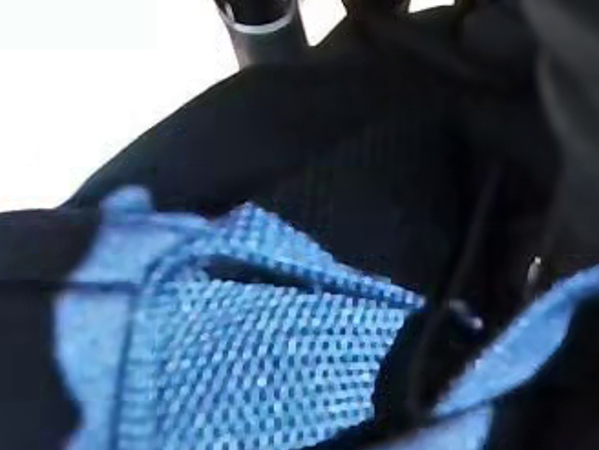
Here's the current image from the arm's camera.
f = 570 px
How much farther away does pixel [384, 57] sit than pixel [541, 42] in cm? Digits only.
4.0

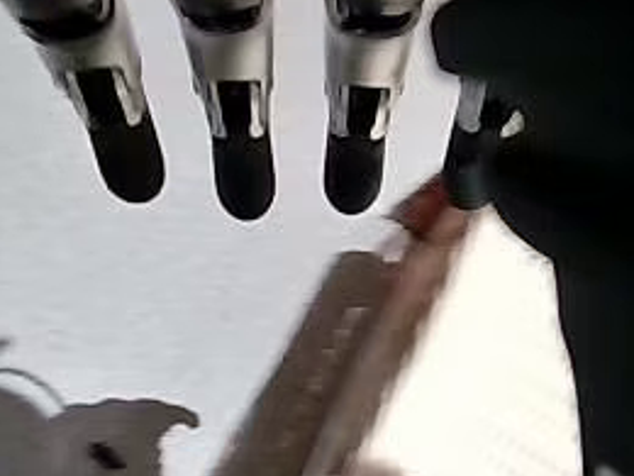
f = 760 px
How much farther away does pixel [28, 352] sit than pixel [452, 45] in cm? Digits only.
49.4

